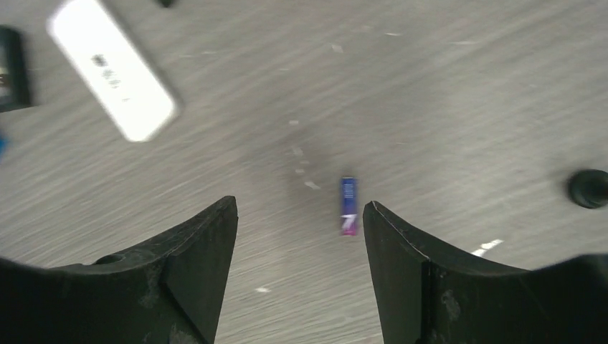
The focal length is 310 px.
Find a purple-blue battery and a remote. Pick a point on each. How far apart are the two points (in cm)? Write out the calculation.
Purple-blue battery: at (349, 182), depth ~ 22.6 cm
Remote: at (135, 99), depth ~ 24.0 cm
Difference across the image ~ 17.6 cm
Depth difference = 24.0 - 22.6 = 1.4 cm
Straight-line distance = sqrt(difference across the image**2 + depth difference**2) = sqrt(17.6**2 + 1.4**2) = 17.7 cm
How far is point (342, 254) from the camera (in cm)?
23.7
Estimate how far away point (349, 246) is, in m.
0.236
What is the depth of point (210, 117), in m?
0.253
